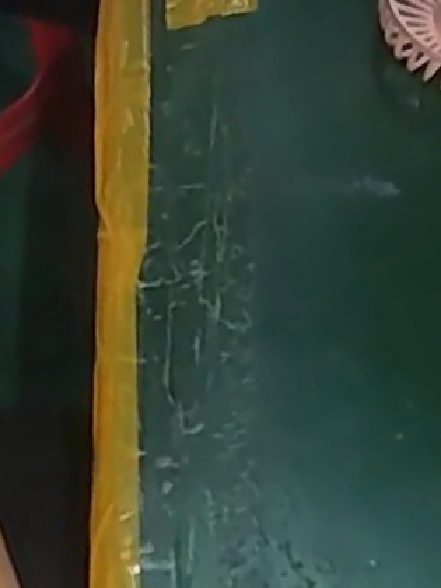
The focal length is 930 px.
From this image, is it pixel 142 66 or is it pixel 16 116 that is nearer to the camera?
pixel 142 66

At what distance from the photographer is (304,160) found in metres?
0.416

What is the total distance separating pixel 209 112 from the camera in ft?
1.390

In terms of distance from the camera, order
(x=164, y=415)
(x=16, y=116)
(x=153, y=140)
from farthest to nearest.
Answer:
(x=16, y=116) > (x=153, y=140) > (x=164, y=415)

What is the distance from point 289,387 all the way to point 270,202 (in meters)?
0.079

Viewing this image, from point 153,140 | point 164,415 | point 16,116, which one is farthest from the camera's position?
point 16,116

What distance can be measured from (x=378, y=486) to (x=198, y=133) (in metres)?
0.165

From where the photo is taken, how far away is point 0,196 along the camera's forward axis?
1.018 m

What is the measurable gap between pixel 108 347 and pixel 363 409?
10.4 cm

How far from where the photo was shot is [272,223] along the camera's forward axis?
0.406 m

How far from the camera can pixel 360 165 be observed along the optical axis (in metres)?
0.418

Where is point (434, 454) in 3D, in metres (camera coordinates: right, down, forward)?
(0.081, 0.060, 0.382)

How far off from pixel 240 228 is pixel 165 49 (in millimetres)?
98

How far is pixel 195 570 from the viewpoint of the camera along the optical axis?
0.361m

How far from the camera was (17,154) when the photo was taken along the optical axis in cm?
99.5

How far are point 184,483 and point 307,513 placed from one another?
0.047 meters

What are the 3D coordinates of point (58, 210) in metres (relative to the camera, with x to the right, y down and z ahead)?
(-0.181, -0.092, 1.033)

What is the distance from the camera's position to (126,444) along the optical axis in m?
0.372

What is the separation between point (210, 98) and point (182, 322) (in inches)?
4.27

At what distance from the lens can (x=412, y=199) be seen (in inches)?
16.41

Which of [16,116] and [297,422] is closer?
[297,422]

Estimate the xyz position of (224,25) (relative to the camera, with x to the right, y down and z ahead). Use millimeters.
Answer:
(3, -131, 445)

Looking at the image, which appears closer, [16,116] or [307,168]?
[307,168]
